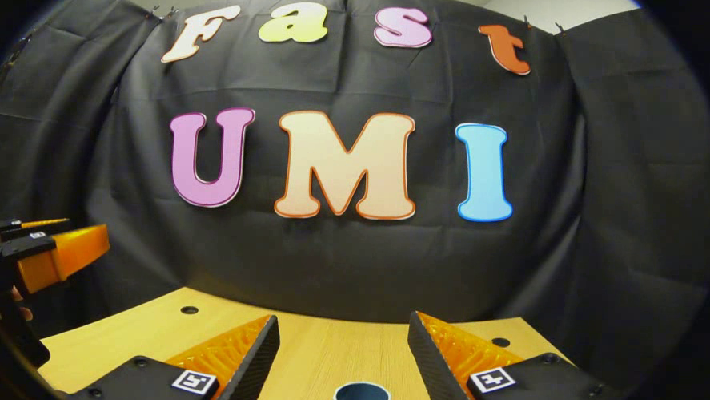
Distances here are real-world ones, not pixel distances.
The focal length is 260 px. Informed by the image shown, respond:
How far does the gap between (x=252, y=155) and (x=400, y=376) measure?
685mm

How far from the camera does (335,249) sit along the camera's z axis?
0.639 m

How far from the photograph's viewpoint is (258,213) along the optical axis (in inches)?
25.28

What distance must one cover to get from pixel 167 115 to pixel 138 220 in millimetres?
343

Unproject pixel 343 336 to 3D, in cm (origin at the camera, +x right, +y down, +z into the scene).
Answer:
(-2.5, 37.9, 54.8)

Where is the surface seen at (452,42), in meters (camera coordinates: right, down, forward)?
(0.333, -0.602, 0.657)

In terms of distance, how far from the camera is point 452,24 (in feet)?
2.174

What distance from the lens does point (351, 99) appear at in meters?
0.651

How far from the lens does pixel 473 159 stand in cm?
62.3

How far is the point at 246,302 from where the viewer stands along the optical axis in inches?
25.75

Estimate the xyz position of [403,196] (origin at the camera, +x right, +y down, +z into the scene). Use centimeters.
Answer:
(12.0, -0.9, 63.3)

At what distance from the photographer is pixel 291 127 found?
63.6 cm

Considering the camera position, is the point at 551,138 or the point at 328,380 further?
the point at 551,138

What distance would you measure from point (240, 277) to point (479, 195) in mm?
704

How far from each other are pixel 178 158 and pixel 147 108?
21.3cm

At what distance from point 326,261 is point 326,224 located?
4.41 inches

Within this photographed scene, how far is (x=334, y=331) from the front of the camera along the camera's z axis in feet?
1.864

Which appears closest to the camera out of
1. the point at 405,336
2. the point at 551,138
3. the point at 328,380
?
the point at 328,380

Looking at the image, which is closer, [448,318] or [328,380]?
[328,380]

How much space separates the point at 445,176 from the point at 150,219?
819 millimetres

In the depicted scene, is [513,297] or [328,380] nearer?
[328,380]

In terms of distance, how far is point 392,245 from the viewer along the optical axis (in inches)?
24.88

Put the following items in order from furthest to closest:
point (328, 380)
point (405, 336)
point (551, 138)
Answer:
point (551, 138)
point (405, 336)
point (328, 380)
